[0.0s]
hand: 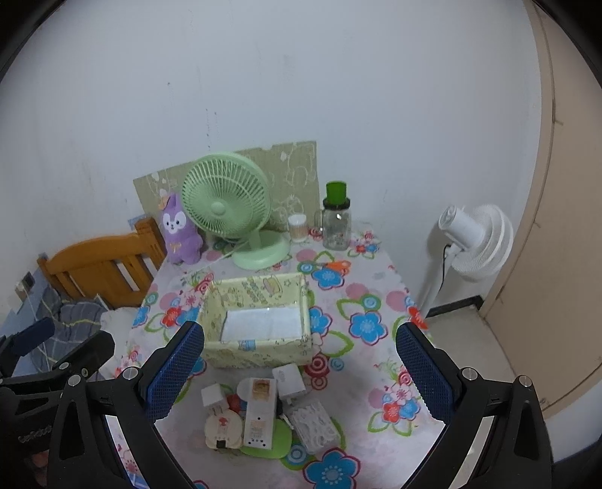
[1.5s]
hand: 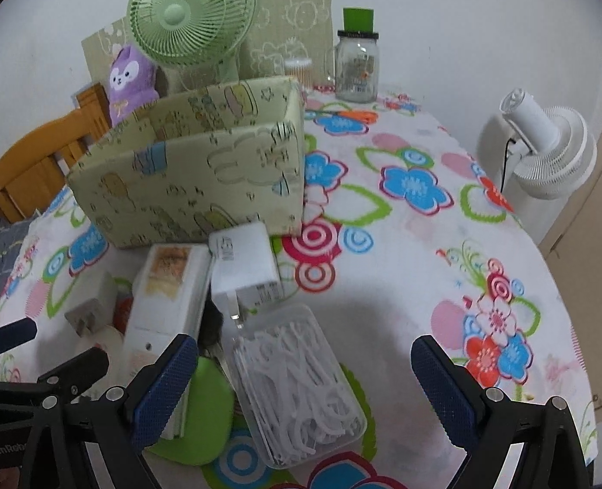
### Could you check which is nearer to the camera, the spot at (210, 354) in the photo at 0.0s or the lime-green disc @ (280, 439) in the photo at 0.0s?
The lime-green disc @ (280, 439) in the photo at 0.0s

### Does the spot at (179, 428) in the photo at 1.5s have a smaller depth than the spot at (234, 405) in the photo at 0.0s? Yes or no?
Yes

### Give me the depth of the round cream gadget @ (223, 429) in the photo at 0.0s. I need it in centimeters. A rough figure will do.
29 cm

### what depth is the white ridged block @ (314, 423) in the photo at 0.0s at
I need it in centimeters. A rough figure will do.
29 cm

